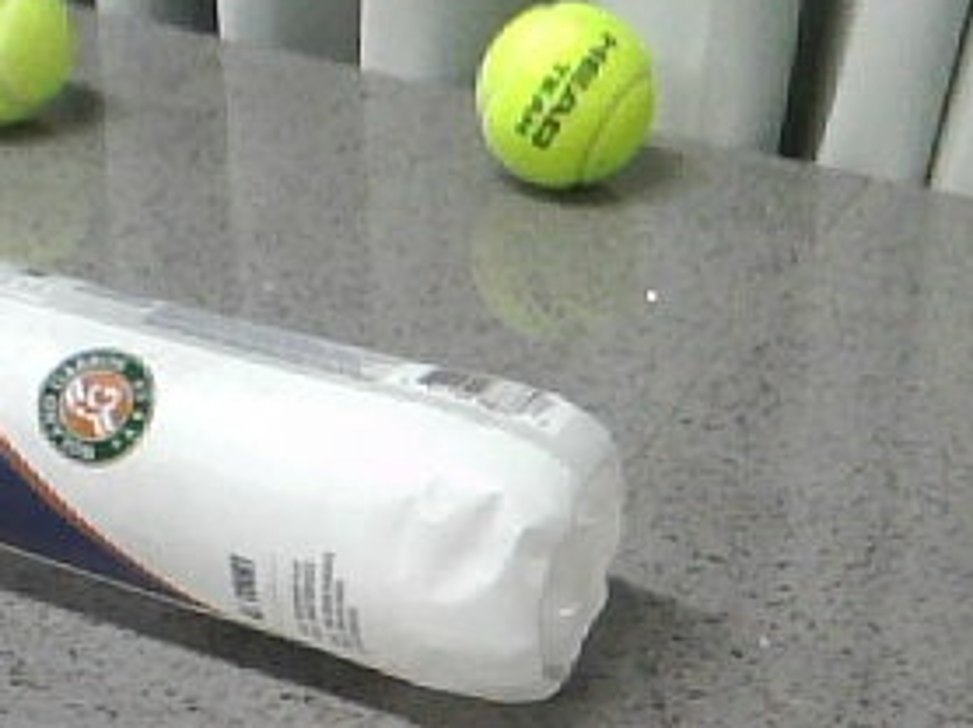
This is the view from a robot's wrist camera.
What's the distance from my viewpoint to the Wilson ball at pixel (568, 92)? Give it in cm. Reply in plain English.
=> From the viewpoint of this photo, the Wilson ball at pixel (568, 92) is 62.3 centimetres away.
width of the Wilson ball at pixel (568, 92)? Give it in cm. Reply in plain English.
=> The physical width of the Wilson ball at pixel (568, 92) comes out to 6.4 centimetres.
